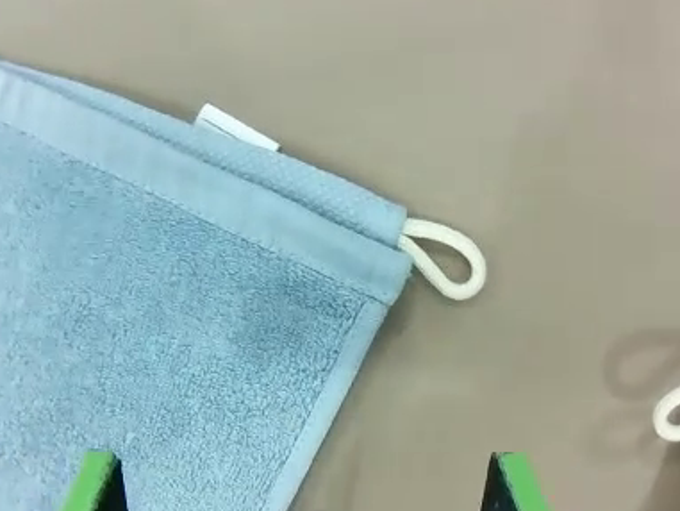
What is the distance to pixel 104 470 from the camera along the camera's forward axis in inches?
4.52

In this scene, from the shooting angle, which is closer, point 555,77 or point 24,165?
point 555,77

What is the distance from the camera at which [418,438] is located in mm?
207

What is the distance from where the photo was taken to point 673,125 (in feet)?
0.643

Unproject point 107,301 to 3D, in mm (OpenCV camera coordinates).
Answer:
(-82, 16, 217)

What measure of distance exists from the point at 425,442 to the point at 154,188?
0.125 m

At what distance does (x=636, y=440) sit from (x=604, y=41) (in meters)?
0.135

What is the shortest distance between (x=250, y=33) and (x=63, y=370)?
139 mm

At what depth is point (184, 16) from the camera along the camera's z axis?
0.214 metres

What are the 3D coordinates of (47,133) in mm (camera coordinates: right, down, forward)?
(-107, -45, 218)

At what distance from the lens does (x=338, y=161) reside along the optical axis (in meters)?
0.209

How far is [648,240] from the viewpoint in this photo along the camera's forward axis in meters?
0.198

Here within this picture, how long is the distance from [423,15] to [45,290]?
16.5 cm

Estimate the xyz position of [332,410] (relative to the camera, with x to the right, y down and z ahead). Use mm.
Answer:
(-2, 51, 209)

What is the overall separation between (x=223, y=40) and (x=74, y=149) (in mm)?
66

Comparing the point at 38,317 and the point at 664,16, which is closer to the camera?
the point at 664,16

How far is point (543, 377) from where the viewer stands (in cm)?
20.2

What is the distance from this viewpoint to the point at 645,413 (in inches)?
7.81

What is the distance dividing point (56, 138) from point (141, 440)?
0.373 ft

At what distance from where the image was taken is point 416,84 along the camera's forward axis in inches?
8.08
